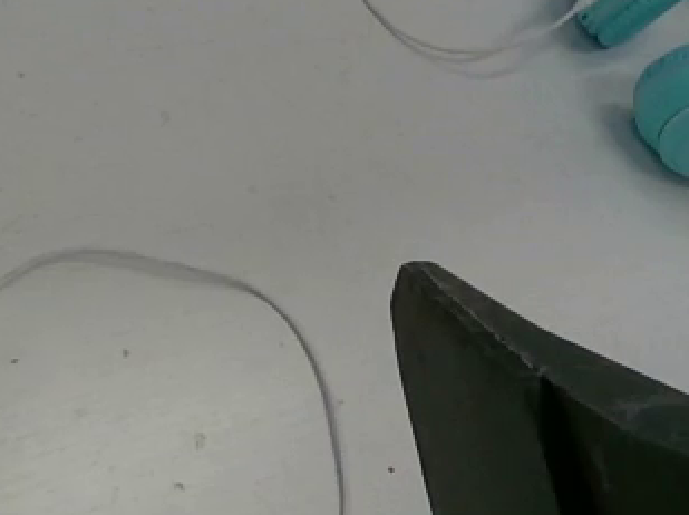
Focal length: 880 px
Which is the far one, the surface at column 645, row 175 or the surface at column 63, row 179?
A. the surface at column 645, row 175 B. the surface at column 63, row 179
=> A
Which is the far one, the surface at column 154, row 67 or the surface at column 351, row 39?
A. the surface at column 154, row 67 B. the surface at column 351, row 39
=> B
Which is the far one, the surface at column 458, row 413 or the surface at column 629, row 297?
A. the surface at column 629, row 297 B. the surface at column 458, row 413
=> A
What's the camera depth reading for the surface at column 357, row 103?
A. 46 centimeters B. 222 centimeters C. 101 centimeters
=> A
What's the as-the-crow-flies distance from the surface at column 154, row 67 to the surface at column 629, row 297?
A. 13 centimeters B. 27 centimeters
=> B
